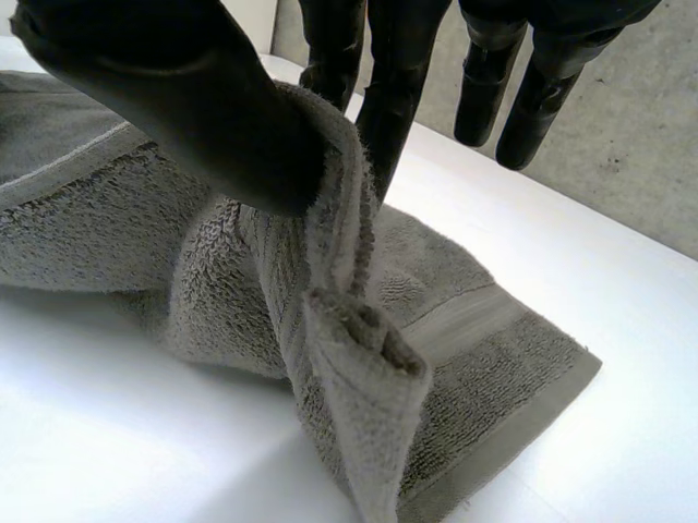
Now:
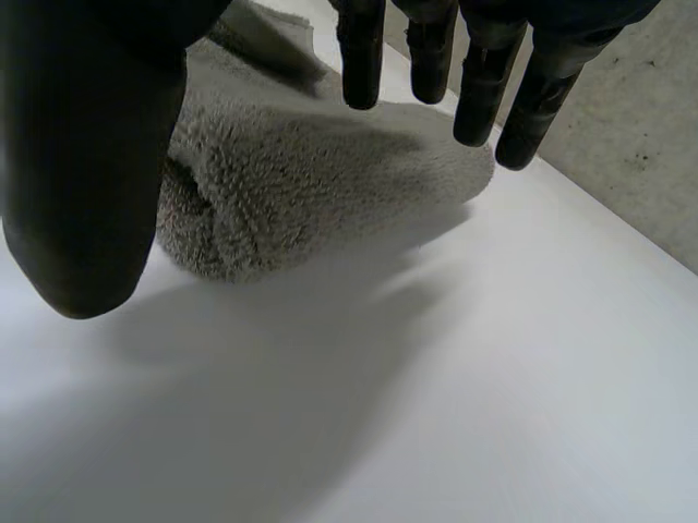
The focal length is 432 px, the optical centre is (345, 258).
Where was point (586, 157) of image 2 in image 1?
[565, 169]
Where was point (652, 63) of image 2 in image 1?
[601, 81]
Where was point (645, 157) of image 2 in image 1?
[616, 160]
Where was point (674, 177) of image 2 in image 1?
[646, 173]
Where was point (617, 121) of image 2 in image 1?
[585, 134]
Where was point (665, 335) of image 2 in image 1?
[634, 322]
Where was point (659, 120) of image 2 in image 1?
[620, 127]
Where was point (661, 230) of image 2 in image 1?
[648, 222]
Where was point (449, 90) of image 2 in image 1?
[436, 133]
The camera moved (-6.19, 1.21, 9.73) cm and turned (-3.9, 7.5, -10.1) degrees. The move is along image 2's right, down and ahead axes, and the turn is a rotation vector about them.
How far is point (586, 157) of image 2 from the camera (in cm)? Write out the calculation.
In image 1: (565, 169)
Lens distortion: small
With the camera's turn undone = (565, 169) rotated by (3.9, -7.5, 10.1) degrees = (514, 178)
Shift in x = 514 − 586 = -72 px
Pixels from centre = 514 − 345 = 169 px
Depth = (focal length × move right − pixels from centre × move ahead) / shift = (432 × (-6.19) − 169 × 9.73) / (-72) = (-2674.08 − 1644.37) / (-72) = -4318.45 / (-72) = 60.0 cm
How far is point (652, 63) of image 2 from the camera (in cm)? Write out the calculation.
In image 1: (601, 81)
Lens distortion: small
With the camera's turn undone = (601, 81) rotated by (3.9, -7.5, 10.1) degrees = (563, 101)
Shift in x = 563 − 652 = -89 px
Pixels from centre = 563 − 345 = 218 px
Depth = (focal length × move right − pixels from centre × move ahead) / shift = (432 × (-6.19) − 218 × 9.73) / (-89) = (-2674.08 − 2121.14) / (-89) = -4795.22 / (-89) = 53.9 cm
